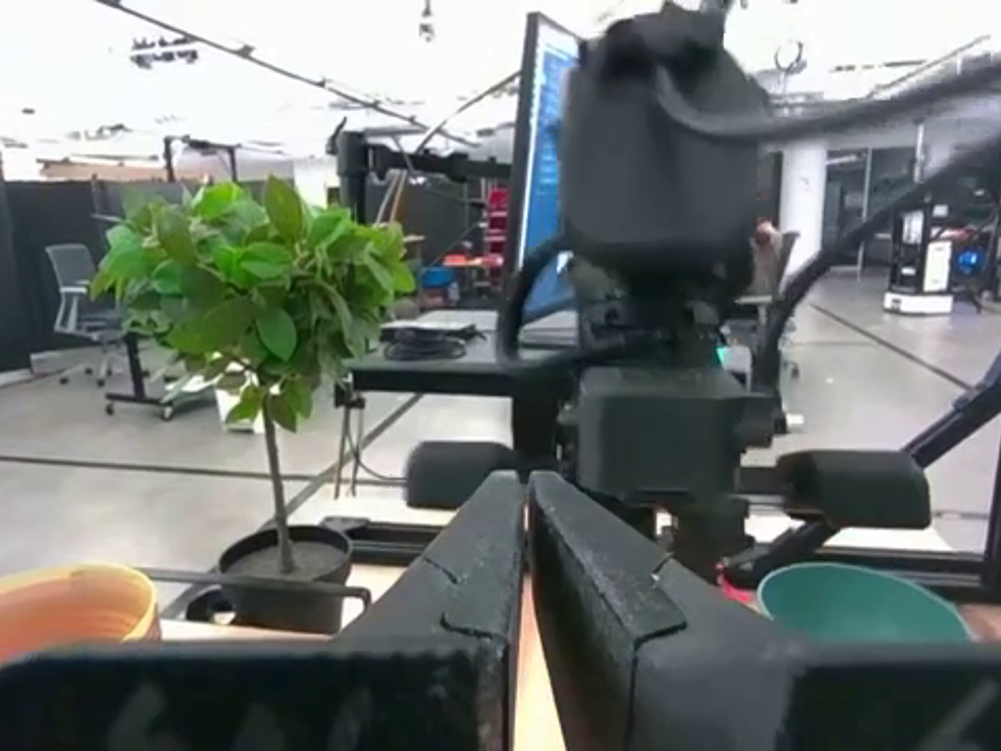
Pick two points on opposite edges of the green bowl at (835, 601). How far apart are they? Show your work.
True size: about 14.5 cm
Edge pixels: (758, 602), (945, 602)
Size in pixels = 945 - 758 = 187 px
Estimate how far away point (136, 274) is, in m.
0.473
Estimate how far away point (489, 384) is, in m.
1.188
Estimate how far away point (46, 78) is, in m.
4.790
